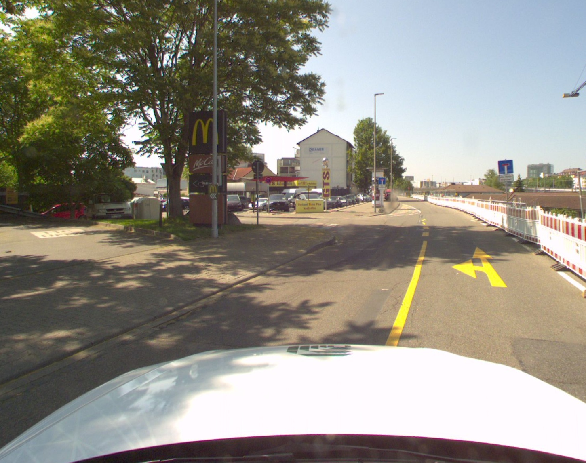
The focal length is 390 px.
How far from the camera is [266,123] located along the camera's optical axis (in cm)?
1942

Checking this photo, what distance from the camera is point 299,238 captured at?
13.4 m

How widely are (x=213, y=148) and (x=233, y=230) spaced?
11.1 ft

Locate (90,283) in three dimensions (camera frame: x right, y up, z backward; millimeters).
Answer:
(-3433, -855, -7007)

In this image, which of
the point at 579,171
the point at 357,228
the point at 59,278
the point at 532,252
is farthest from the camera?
the point at 357,228

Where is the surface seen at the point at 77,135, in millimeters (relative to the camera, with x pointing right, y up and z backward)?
(-10299, 4581, -19144)

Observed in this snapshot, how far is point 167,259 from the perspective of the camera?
30.4ft

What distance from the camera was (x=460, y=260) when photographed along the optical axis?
8995mm

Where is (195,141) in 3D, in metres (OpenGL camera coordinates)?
(-3.62, 3.35, -14.71)

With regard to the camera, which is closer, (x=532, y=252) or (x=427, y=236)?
(x=532, y=252)

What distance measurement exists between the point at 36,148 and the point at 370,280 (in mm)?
18201

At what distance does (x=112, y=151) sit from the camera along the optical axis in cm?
2258

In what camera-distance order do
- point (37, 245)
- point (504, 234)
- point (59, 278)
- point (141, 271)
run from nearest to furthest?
point (59, 278)
point (141, 271)
point (37, 245)
point (504, 234)

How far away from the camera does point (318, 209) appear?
33450 mm

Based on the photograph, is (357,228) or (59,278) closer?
(59,278)

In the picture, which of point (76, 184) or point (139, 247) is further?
point (76, 184)

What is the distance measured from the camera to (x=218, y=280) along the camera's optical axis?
742 cm

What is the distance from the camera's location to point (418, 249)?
10.9 m

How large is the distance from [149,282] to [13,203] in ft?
62.1

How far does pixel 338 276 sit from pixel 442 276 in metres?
2.01

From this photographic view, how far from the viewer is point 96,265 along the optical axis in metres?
8.48

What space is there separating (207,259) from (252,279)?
1.89m

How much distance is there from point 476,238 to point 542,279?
20.9 feet
